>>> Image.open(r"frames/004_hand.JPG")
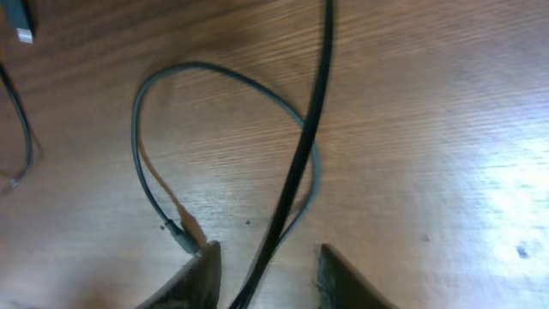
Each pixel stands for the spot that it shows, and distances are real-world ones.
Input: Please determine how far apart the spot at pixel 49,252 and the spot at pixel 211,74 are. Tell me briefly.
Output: It's about 343mm.
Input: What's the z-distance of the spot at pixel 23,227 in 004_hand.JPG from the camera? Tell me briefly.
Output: Depth: 333mm.
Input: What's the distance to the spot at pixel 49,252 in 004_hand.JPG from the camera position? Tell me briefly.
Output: Somewhere near 343mm.
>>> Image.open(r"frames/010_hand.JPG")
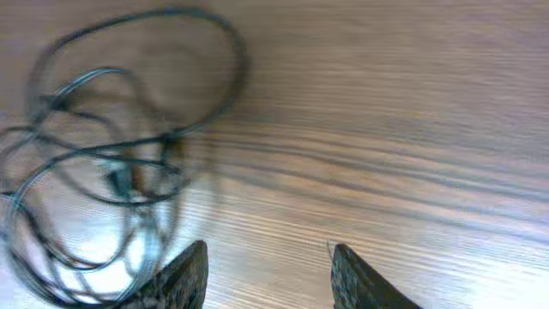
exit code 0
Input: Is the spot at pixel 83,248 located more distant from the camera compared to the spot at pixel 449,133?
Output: Yes
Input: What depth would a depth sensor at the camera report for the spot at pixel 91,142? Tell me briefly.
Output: Around 205mm.
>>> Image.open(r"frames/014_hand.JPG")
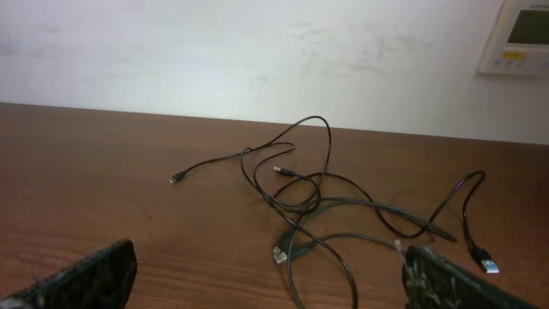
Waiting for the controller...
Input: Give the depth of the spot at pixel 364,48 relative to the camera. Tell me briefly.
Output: Its depth is about 545mm.
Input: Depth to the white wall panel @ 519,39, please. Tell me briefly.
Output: Estimated at 500mm.
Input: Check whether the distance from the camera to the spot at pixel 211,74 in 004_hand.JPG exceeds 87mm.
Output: Yes
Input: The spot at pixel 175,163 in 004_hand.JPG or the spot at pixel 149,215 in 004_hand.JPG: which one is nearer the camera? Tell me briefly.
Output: That's the spot at pixel 175,163 in 004_hand.JPG.
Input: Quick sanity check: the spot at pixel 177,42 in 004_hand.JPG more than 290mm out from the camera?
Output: No
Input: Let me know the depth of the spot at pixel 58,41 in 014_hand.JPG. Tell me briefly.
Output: Looks like 597mm.
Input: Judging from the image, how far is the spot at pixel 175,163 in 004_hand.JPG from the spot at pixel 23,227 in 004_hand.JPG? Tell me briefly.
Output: I get 271mm.
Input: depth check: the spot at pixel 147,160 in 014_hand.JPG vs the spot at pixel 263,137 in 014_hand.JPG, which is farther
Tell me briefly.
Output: The spot at pixel 263,137 in 014_hand.JPG is further away.
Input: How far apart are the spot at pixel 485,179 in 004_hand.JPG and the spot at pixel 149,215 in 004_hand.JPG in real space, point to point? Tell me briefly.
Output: Close to 249mm.
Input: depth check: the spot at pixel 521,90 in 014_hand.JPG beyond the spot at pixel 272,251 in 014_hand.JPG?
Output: Yes
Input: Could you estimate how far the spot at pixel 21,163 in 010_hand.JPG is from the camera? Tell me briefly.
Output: The camera is 227mm from the spot at pixel 21,163 in 010_hand.JPG.
